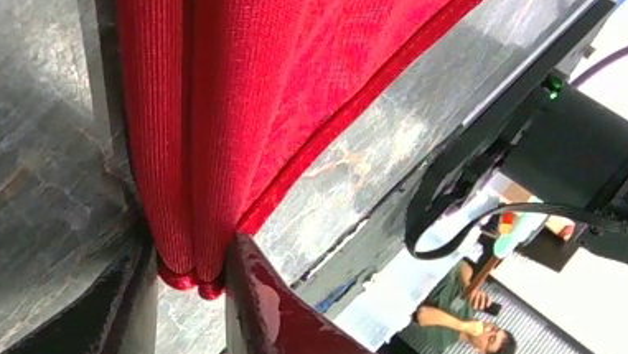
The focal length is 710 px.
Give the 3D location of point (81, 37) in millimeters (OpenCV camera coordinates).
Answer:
(-30, -18, 90)

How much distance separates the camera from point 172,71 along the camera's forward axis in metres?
0.10

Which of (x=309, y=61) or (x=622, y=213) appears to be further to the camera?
(x=622, y=213)

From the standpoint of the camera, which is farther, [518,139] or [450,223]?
[450,223]

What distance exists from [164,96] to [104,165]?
0.02 metres

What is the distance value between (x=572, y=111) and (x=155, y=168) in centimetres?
33.8

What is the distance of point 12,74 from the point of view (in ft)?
0.27

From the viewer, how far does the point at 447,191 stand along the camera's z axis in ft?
1.29

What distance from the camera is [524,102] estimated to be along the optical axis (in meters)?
0.41

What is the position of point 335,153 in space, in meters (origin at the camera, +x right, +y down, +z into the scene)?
(0.006, -0.007, 0.220)

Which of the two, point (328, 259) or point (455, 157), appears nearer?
point (328, 259)

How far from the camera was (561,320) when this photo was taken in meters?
4.01

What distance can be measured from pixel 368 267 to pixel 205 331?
0.564ft

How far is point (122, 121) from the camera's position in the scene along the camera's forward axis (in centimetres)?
11.1

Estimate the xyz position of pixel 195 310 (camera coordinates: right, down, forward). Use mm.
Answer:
(-35, 39, 208)

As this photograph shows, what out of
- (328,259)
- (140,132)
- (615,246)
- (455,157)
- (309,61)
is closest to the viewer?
(140,132)

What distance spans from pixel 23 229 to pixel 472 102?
26.9 cm

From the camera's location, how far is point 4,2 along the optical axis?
7.5 cm

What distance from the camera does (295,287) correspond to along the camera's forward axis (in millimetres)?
300

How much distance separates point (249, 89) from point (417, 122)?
0.585 ft

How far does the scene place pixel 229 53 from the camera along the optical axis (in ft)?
0.34

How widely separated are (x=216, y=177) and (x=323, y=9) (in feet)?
0.14

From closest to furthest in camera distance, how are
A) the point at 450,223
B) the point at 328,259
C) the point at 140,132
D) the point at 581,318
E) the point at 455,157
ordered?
the point at 140,132 < the point at 328,259 < the point at 455,157 < the point at 450,223 < the point at 581,318
